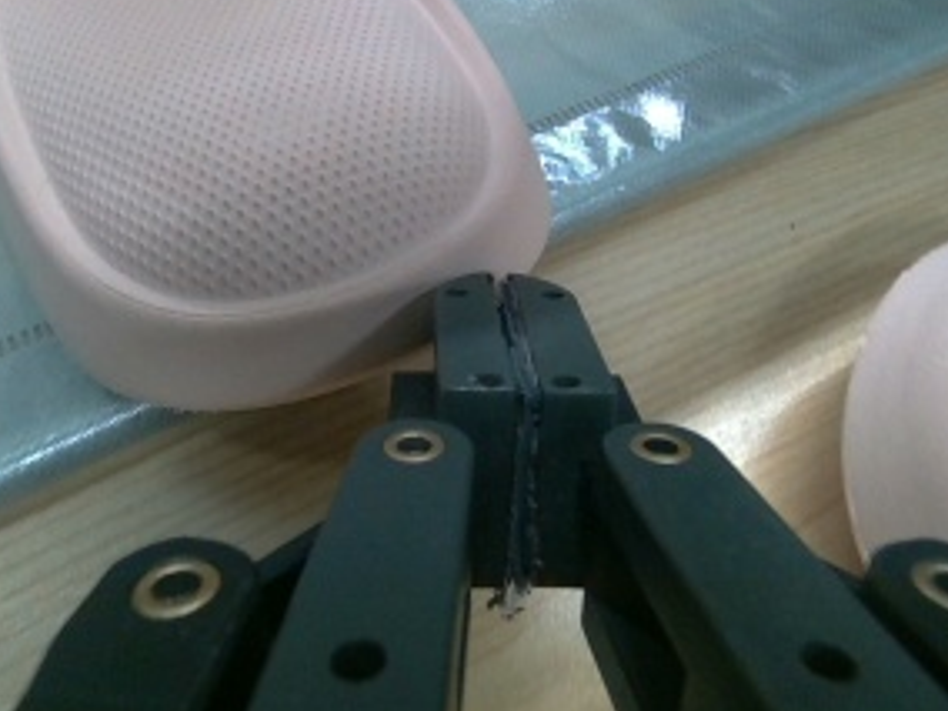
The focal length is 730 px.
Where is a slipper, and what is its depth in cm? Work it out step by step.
Position in the image: (248, 165)
Edge pixels: (2, 205), (494, 69)
Apparent span = √((494 - 2)² + (205 - 69)²) = 510 px
Real span ≈ 8.2 cm
Depth = focal length × real span / apparent span = 730 × 8.2 / 510 = 11.7 cm
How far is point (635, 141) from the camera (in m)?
0.159
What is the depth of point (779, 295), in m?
0.145
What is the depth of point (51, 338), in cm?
12.7
